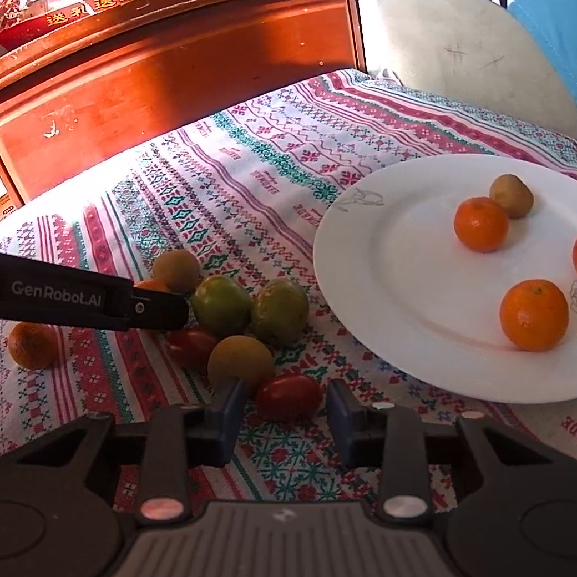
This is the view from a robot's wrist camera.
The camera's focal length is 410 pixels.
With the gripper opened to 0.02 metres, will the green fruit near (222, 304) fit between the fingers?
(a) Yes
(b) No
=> (b)
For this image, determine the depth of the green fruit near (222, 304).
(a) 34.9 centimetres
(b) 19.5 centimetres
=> (b)
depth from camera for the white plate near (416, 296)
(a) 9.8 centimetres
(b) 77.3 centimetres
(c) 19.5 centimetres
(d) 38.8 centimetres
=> (c)
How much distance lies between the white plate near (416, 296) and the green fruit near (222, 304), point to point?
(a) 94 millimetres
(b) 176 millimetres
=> (a)
